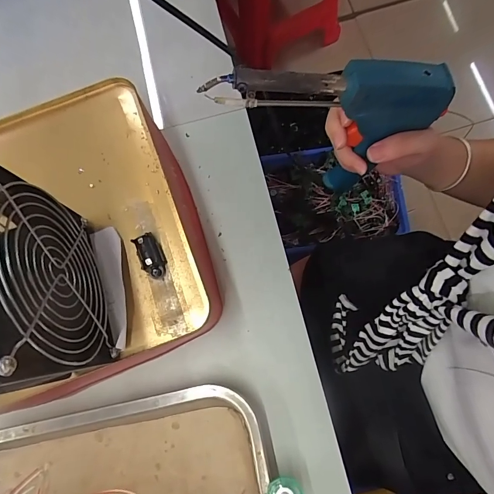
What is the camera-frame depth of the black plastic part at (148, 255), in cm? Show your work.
Edges: (143, 234), (160, 279)
Physical size across the line of sight ≈ 3.7 cm
Size in pixels = √((160 - 143)² + (279 - 234)²) = 48 px
Focal length ≈ 340 px
Depth = focal length × physical size / size in pixels = 340 × 3.7 / 48 = 26.2 cm
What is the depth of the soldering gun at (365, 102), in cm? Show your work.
Edges: (196, 92), (452, 78)
Physical size across the line of sight ≈ 22.4 cm
Size in pixels = √((452 - 196)² + (92 - 78)²) = 256 px
Depth = focal length × physical size / size in pixels = 340 × 22.4 / 256 = 29.7 cm
